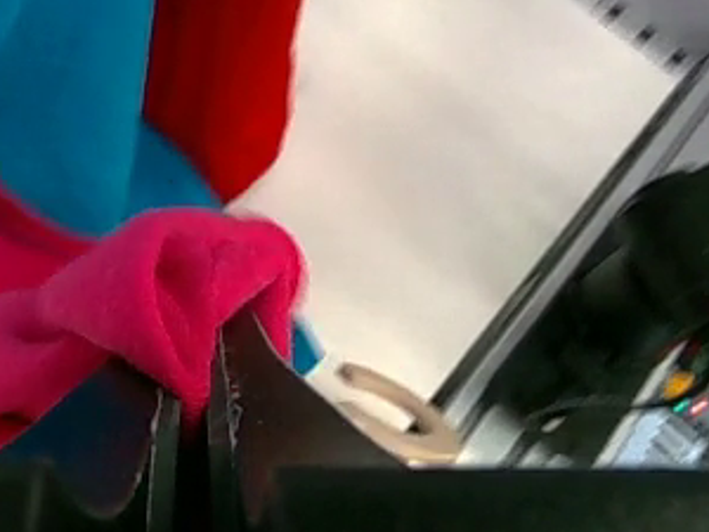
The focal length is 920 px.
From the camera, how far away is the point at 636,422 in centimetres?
57.5

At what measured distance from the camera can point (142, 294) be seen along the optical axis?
111 mm

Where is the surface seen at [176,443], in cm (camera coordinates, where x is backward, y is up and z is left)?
(-9.6, -1.8, 1.9)

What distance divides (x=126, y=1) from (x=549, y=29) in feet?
1.610

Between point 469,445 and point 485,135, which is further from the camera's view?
point 485,135

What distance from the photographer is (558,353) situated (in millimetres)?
564

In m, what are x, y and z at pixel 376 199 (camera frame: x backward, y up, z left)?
(-0.587, 0.042, -0.013)

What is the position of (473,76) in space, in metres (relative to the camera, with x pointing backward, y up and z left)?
(-0.661, 0.134, -0.083)

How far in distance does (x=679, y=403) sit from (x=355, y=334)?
7.96 inches

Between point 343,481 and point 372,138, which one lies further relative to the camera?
point 372,138

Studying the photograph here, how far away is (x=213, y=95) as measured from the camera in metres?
0.467

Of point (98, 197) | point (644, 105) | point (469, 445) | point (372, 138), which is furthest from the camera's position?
point (644, 105)

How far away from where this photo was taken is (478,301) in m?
0.578

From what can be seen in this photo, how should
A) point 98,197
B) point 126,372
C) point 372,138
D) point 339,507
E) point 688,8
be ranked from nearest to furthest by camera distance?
point 339,507 → point 126,372 → point 98,197 → point 372,138 → point 688,8

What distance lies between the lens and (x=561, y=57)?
0.698 meters

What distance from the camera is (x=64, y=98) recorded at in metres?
0.318

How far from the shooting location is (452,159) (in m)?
0.622

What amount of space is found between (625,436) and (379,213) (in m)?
0.190

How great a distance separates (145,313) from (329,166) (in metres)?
0.482

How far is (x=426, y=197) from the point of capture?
1.970 feet

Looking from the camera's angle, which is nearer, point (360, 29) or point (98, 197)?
point (98, 197)

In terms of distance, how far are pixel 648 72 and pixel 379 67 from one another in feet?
0.717

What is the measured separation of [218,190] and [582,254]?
238 mm
